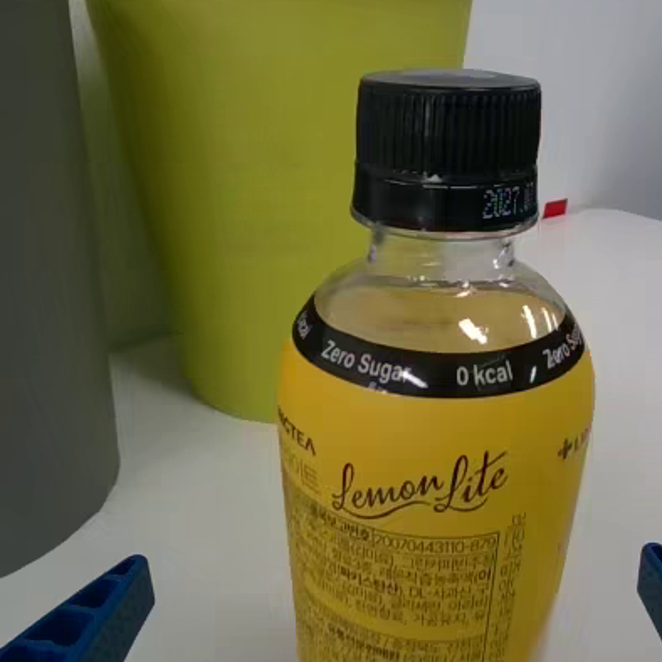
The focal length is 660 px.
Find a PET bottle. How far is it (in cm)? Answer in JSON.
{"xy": [432, 514], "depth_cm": 11.0}
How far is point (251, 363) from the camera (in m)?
0.367
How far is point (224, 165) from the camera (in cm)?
30.4
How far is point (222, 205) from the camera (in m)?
0.316
